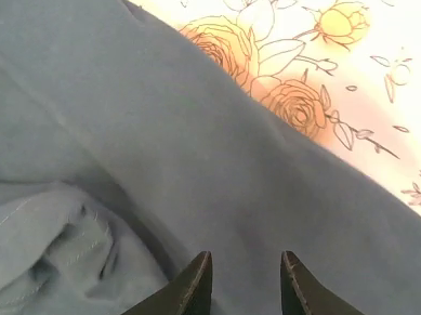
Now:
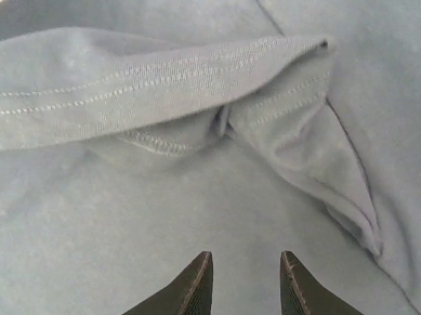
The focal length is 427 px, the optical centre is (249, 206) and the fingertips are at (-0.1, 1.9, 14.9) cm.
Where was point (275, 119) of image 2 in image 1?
[78, 261]
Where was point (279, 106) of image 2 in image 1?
[78, 248]
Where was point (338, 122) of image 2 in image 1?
[146, 250]
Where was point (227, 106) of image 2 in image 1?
[38, 258]
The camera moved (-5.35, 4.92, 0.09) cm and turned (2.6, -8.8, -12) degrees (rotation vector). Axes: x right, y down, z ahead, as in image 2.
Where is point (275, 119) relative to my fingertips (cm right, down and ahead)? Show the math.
In image 1: (78, 261)
Lens distortion: small
Without the rotation = (78, 261) rotated by (-2.6, 8.8, 12) degrees = (140, 249)
Disparity in x = 140 - 275 = -135 px
Pixels from centre = 140 - 249 = -109 px
Depth = (focal length * move right - pixels from centre * move ahead) / disparity = (427 * (-5.35) - (-109) * 0.09) / (-135) = (-2284.45 - (-9.81)) / (-135) = -2274.64 / (-135) = 16.8 cm
Right of the camera = (x - centre x) * depth / focal length = (275 - 249) * 16.8 / 427 = 1.0 cm
Down from the camera = (y - centre y) * depth / focal length = (119 - 206) * 16.8 / 427 = -3.4 cm
Offset = (right, down, depth) - fingertips = (1.0, -3.4, 16.8) - (-0.1, 1.9, 14.9) = (1.1, -5.3, 1.9) cm
Between the fingers? no
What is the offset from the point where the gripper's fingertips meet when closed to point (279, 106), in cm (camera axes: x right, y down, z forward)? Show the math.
In image 1: (78, 248)
Lens distortion: small
Without the rotation = (78, 248) rotated by (-2.6, 8.8, 12) degrees = (143, 237)
Disparity in x = 143 - 279 = -136 px
Pixels from centre = 143 - 249 = -106 px
Depth = (focal length * move right - pixels from centre * move ahead) / disparity = (427 * (-5.35) - (-106) * 0.09) / (-136) = (-2284.45 - (-9.54)) / (-136) = -2274.91 / (-136) = 16.7 cm
Right of the camera = (x - centre x) * depth / focal length = (279 - 249) * 16.7 / 427 = 1.2 cm
Down from the camera = (y - centre y) * depth / focal length = (106 - 206) * 16.7 / 427 = -3.9 cm
Offset = (right, down, depth) - fingertips = (1.2, -3.9, 16.7) - (-0.1, 1.9, 14.9) = (1.3, -5.8, 1.8) cm
Between the fingers? no
